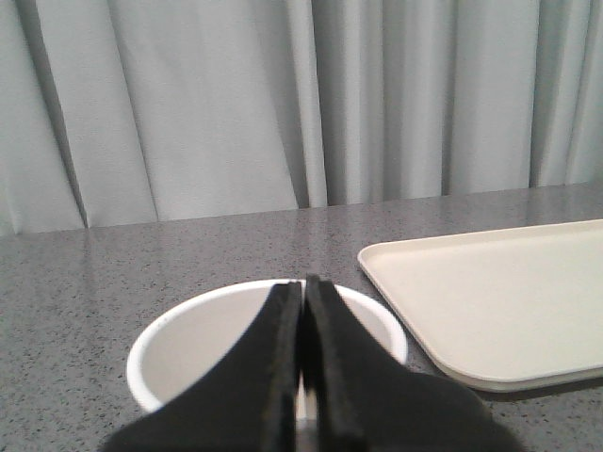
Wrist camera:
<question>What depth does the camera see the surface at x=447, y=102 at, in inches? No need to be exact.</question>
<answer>27</answer>
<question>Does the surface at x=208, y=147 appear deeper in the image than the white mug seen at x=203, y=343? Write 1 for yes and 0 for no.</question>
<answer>1</answer>
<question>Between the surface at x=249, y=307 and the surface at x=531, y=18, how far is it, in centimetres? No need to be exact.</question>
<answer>62</answer>
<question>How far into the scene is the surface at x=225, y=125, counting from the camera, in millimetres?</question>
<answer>604</answer>
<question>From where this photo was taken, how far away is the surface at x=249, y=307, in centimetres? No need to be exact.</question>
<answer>20</answer>
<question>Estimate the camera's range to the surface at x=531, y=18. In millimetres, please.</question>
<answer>628</answer>
